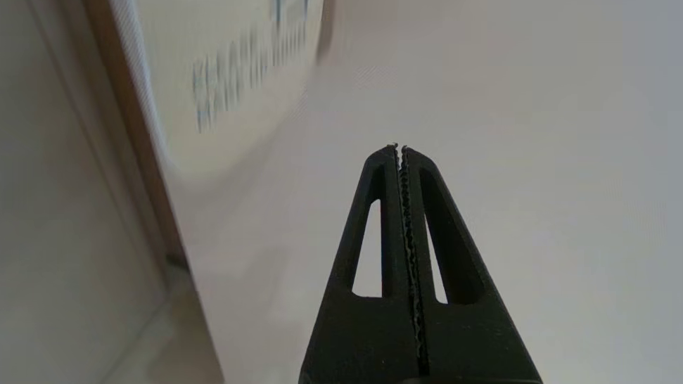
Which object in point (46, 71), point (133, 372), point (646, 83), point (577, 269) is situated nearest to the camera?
point (646, 83)

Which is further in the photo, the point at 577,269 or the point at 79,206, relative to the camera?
the point at 79,206

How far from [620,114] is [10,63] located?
0.595 meters

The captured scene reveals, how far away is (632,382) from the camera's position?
0.387 meters

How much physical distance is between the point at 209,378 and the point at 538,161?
82.2 cm

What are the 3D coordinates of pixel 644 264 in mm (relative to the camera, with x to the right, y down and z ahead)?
(189, 45, 273)

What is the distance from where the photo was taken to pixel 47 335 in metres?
0.689

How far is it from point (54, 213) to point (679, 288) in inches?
27.77

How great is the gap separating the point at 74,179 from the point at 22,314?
19.8cm

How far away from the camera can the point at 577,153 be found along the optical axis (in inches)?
8.82

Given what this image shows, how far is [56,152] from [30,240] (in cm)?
12.1

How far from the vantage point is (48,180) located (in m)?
0.603

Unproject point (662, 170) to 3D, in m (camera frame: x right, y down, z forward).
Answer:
(0.162, -0.011, 0.219)

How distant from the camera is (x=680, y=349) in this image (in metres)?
0.334

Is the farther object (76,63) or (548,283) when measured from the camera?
(76,63)

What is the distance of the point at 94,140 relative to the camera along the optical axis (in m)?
0.651

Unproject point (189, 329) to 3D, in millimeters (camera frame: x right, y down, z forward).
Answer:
(-312, 284, 939)

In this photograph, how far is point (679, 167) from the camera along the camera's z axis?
8.51 inches

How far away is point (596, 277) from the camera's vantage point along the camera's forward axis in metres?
0.291

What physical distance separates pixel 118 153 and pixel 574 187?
0.667 m

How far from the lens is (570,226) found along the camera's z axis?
10.27 inches

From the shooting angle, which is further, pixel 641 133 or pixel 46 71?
pixel 46 71

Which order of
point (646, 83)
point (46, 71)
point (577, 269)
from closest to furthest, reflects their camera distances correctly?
1. point (646, 83)
2. point (577, 269)
3. point (46, 71)
